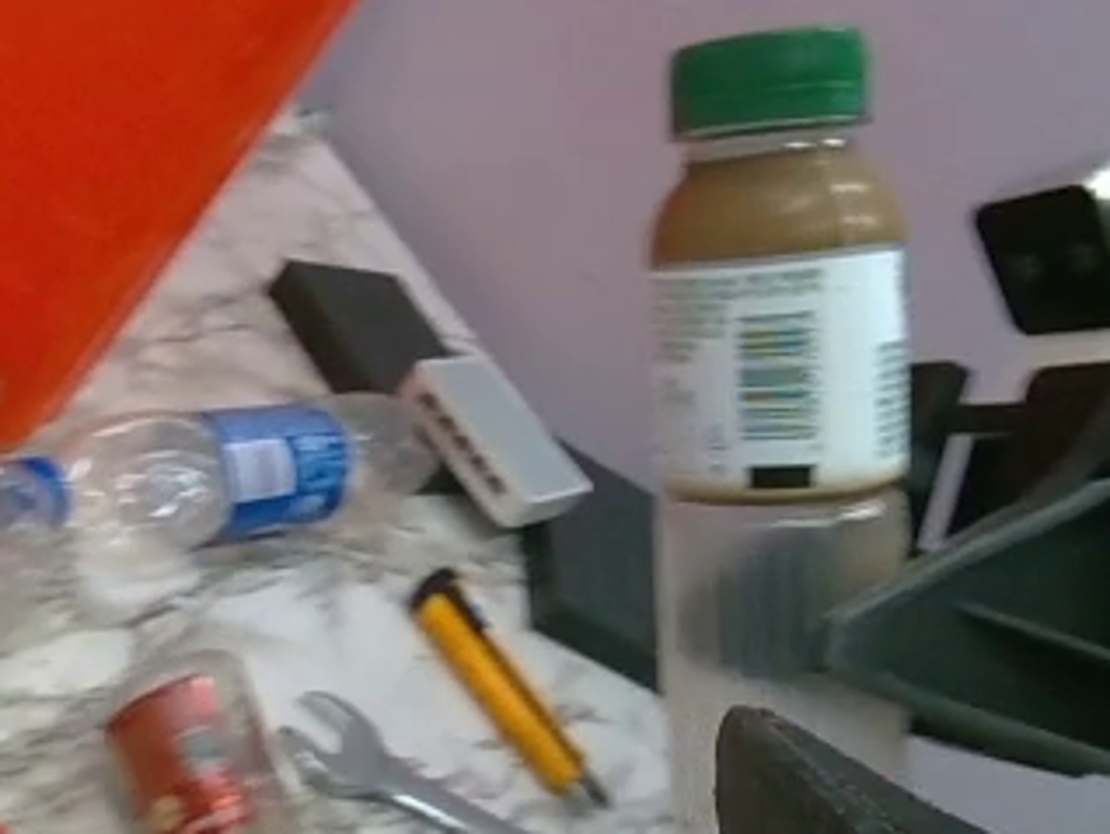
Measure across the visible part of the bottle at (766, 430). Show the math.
Real span ≈ 5.0 cm
Endpoints: (663, 432), (907, 428)
Span in pixels = √((907 - 663)² + (432 - 428)²) = 244 px
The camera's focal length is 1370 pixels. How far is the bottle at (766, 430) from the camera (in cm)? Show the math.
Distance from the camera = focal length × real span / span in pixels = 1370 × 5.0 / 244 = 28.1 cm
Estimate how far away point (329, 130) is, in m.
1.047
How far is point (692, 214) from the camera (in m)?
0.289
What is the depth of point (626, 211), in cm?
88.9
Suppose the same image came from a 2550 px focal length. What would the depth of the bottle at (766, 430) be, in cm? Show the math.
Distance from the camera = focal length × real span / span in pixels = 2550 × 5.0 / 244 = 52.3 cm
